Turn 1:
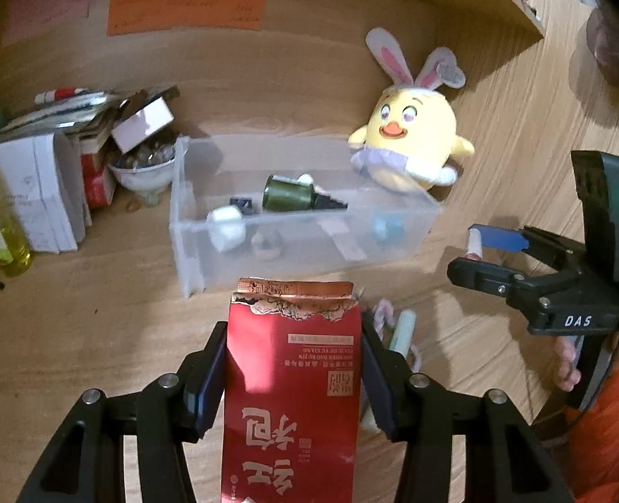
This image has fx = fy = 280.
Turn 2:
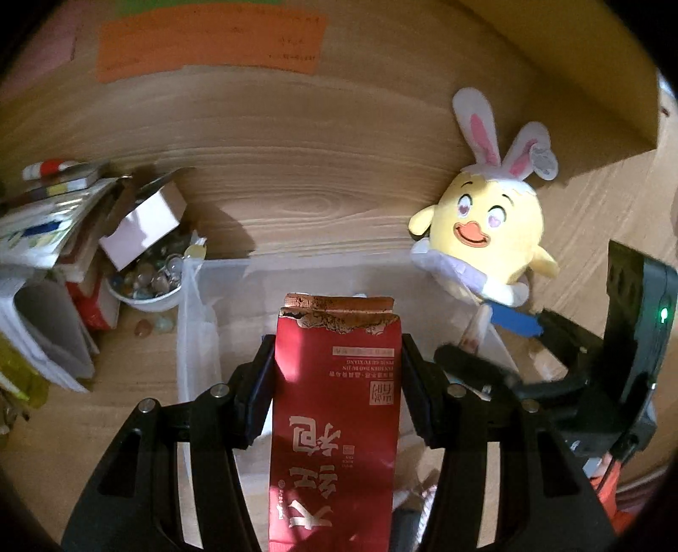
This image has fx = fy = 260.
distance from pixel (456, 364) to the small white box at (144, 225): 0.237 metres.
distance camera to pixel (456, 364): 0.129 metres.
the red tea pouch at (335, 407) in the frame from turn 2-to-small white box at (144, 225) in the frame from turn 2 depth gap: 0.065 metres.
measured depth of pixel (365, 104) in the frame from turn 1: 0.433 metres.
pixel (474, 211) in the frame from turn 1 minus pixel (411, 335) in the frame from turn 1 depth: 0.189 metres.
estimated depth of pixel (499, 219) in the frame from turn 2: 0.251 metres.
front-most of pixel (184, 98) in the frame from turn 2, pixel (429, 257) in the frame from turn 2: Pixel (184, 98) in the frame from turn 2.
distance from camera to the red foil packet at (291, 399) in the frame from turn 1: 0.093 metres.
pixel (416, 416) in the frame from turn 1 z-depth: 0.065 metres.
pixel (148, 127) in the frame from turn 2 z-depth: 0.159 metres.
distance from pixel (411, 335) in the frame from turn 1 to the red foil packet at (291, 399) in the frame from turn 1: 0.150 metres.
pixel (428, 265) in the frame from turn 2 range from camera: 0.314 metres.
